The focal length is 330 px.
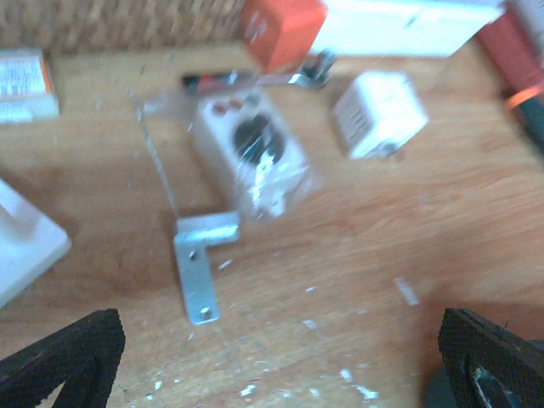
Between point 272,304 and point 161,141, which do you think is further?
point 161,141

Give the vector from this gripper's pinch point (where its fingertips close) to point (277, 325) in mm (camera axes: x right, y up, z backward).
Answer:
(-1, -51, -143)

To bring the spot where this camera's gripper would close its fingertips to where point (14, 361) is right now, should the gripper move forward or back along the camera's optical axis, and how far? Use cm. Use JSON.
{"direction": "back", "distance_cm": 3.2}

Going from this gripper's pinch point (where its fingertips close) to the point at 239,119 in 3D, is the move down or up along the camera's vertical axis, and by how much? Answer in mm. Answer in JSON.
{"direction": "up", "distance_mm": 101}

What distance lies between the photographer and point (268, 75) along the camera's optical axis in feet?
1.071

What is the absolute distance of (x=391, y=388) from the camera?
0.807 ft

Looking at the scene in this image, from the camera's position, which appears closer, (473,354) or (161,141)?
(473,354)

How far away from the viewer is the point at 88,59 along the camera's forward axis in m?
0.276

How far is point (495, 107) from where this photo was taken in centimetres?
44.9

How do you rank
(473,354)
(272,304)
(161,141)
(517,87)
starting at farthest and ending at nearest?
(517,87)
(161,141)
(272,304)
(473,354)

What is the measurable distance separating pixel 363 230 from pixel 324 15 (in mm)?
206

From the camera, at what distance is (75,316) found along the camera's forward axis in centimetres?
20.2

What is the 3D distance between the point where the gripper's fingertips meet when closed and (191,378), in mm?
146

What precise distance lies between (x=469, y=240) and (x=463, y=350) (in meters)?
0.291

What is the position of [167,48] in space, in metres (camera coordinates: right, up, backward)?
(-0.103, 0.148, -0.305)

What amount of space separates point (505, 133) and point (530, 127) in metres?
0.031

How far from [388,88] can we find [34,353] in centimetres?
30.6

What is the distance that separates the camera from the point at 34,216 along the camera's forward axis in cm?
20.3

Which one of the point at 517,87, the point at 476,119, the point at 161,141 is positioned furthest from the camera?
the point at 517,87

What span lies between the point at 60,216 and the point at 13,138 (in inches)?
2.71

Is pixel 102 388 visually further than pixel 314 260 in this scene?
No

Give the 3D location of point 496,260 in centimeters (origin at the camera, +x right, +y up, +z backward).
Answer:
(22.3, -5.3, -33.4)

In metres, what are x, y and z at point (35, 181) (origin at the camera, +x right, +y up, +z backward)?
(-0.167, 0.018, -0.225)

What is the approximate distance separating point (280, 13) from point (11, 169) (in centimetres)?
24.2

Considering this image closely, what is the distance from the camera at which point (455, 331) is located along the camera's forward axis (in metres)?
0.086

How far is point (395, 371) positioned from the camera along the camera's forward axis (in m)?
0.252

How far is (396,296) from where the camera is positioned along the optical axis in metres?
0.280
